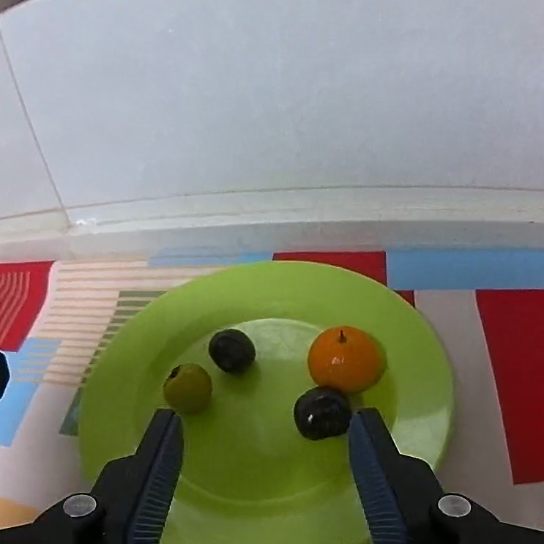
Which direction in the image, down or up, should the green fruit at 187,384 be moved toward the green plate at 265,500? Down.
Is the green fruit at 187,384 too wide to fit in a gripper that opens to 1 cm? (Y/N) Y.
Which way should someone move the green fruit at 187,384 so it appears centred left-to-right in the photo, with the camera unchanged? Right.
